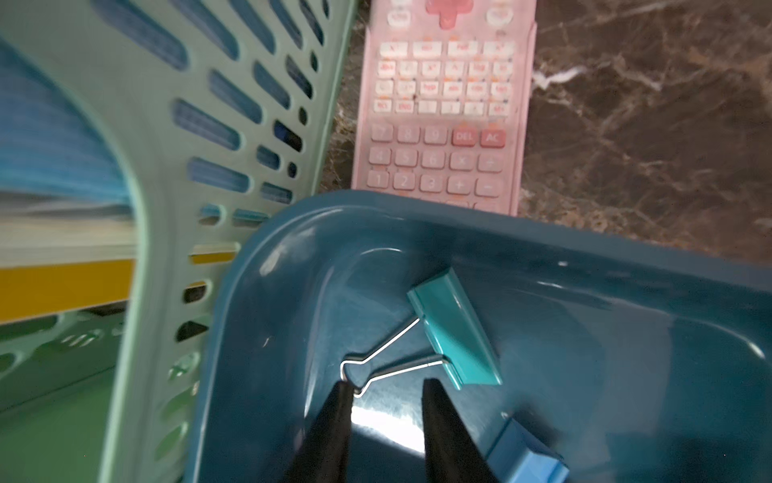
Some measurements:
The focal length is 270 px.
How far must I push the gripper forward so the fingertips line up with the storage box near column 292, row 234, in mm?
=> Around 25 mm to go.
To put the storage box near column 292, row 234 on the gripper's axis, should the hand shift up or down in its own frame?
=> The gripper should go up.
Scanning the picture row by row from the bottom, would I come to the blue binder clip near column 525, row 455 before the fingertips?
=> Yes.
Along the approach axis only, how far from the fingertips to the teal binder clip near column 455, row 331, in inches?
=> It's 1.4 in.
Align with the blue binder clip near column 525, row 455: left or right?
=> Should be right.
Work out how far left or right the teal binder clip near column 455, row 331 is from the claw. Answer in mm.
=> 34 mm right or so.
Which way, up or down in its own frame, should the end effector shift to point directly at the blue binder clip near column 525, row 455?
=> Move the gripper down.
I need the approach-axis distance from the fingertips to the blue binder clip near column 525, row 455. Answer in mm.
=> 8 mm.
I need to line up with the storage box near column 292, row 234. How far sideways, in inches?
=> Maybe 1.3 in left.
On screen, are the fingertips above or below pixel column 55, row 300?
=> In the picture, the fingertips are below pixel column 55, row 300.
